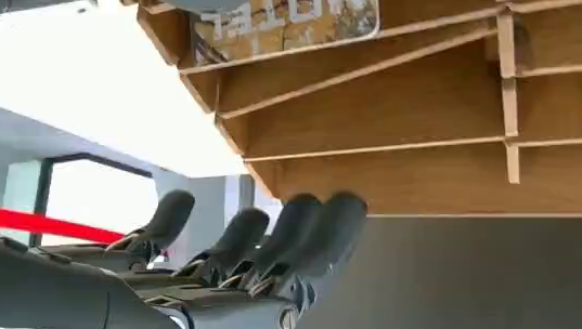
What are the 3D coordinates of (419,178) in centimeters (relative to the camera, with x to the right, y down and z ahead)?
(5.0, 0.6, 19.0)

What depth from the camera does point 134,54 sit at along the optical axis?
359 millimetres

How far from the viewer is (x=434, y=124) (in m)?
0.166

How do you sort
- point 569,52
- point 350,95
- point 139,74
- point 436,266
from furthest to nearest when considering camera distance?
1. point 139,74
2. point 436,266
3. point 350,95
4. point 569,52

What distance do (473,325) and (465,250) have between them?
40 millimetres

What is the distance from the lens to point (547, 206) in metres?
0.170

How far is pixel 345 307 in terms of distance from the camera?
0.869 feet

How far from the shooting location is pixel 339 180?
20.3 centimetres

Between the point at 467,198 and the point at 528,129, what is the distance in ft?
0.121

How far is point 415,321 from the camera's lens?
0.246 metres

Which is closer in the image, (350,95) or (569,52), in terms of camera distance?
(569,52)

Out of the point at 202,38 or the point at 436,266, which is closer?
the point at 202,38

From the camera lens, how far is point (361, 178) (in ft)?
0.654

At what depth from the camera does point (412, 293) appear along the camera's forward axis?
25.5 cm

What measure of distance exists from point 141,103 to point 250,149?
0.300 metres

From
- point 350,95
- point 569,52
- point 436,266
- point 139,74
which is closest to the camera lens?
point 569,52

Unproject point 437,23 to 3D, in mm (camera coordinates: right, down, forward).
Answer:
(38, -37, 128)

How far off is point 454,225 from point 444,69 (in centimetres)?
12.3

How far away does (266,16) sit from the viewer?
12.3cm

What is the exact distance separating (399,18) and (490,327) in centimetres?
16.9

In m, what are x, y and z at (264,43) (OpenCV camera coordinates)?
(-0.007, -0.032, 0.124)

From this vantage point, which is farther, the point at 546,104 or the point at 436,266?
the point at 436,266
